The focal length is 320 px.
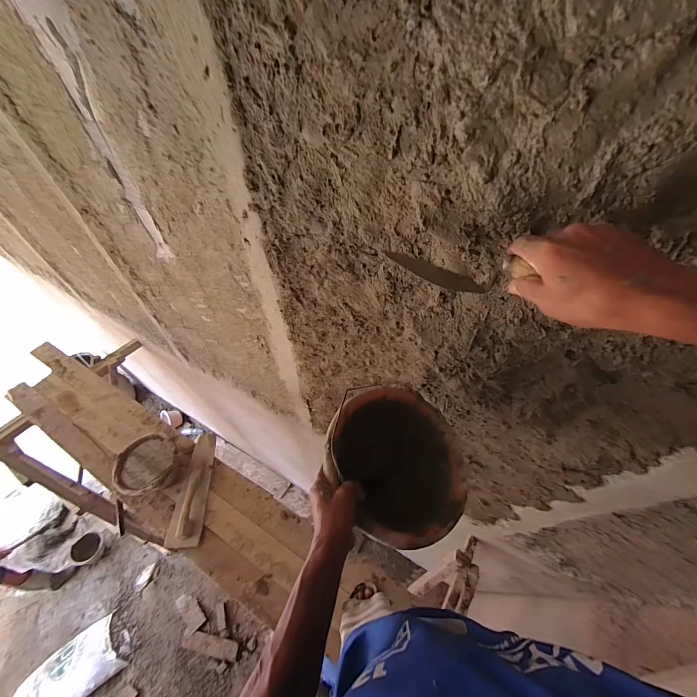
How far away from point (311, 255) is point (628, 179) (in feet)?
1.513

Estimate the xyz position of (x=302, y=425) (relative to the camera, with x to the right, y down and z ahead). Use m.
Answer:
(-0.222, 0.368, 1.525)

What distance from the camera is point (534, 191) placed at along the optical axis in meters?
0.341

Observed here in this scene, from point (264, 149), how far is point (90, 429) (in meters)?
1.825

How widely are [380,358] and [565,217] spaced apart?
1.517 feet

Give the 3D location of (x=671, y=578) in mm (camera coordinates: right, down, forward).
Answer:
(832, 593, 820)

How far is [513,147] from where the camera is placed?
1.067 feet

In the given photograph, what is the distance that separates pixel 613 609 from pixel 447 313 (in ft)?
4.214

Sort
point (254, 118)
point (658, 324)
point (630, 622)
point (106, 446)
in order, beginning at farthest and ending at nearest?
point (106, 446), point (630, 622), point (254, 118), point (658, 324)

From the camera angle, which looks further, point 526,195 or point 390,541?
point 390,541

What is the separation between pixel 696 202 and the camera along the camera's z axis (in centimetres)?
28.6

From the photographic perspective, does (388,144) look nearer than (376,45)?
No

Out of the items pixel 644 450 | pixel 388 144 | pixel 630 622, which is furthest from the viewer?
pixel 630 622

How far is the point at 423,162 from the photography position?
1.253 ft

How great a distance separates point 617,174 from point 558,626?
162.4 centimetres

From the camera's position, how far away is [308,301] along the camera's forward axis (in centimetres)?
72.6

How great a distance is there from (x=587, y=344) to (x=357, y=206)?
38.6cm

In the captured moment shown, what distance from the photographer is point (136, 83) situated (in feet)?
1.785

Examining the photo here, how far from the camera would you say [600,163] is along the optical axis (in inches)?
11.71

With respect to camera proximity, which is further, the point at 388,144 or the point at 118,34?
the point at 118,34

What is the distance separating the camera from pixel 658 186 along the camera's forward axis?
0.948 ft

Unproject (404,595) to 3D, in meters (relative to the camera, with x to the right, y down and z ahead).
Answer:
(0.209, 0.917, 1.180)

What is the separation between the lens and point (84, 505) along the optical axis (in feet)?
6.962
